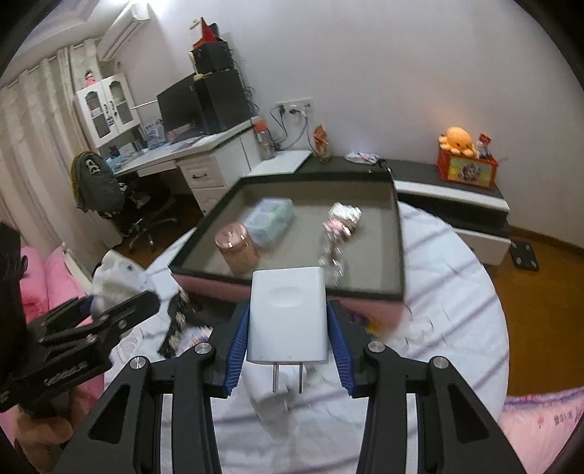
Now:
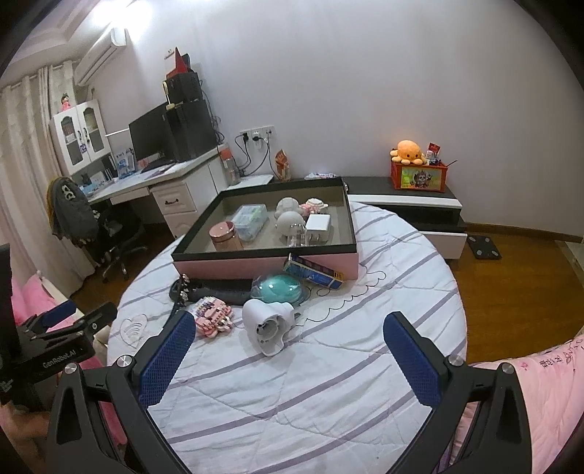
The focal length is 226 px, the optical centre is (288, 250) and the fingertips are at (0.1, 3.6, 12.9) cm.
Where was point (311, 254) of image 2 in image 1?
[341, 296]
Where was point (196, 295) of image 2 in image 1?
[195, 318]
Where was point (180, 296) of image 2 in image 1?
[176, 319]
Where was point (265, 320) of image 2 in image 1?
[266, 395]
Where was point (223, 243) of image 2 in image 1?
[231, 253]
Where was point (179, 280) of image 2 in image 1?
[177, 296]
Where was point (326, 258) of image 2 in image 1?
[361, 302]
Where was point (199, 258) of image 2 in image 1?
[199, 275]
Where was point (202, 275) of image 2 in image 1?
[205, 291]
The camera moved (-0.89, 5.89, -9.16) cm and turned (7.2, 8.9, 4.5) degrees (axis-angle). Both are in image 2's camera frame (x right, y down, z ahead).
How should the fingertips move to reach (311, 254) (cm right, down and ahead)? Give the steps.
Match in image 1: (341, 296)
Lens distortion: small
Corrected for the turn = (341, 296) rotated by (-7.2, -8.9, -4.5) degrees = (311, 322)
Parallax in y = 322 - 254 = 68 px
Pixels from centre = 322 - 250 = 72 px
Depth = (focal length * move down - pixels from centre * move ahead) / parallax = (226 * 5.89 - 72 * (-9.16)) / 68 = (1331.14 - (-659.52)) / 68 = 1990.66 / 68 = 29.3 cm
Right of the camera = (x - centre x) * depth / focal length = (311 - 288) * 29.3 / 226 = 3.0 cm
Down from the camera = (y - centre y) * depth / focal length = (254 - 250) * 29.3 / 226 = 0.5 cm
From the fingertips = (right, down, depth) - fingertips = (3.0, 0.5, 29.3) - (0.1, 3.6, 12.9) = (2.9, -3.1, 16.4) cm
Would the fingertips close on that exact spot? no
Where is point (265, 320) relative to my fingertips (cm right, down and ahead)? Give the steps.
Match in image 1: (266, 395)
Lens distortion: too large to triangulate
Depth by eye: about 22.3 cm
Right of the camera: about -2.3 cm
Down from the camera: about 7.2 cm
From the fingertips = (right, down, depth) - fingertips = (-2.3, 7.2, 22.3) - (0.1, 3.6, 12.9) = (-2.4, 3.6, 9.4) cm
Would the fingertips close on that exact spot? no
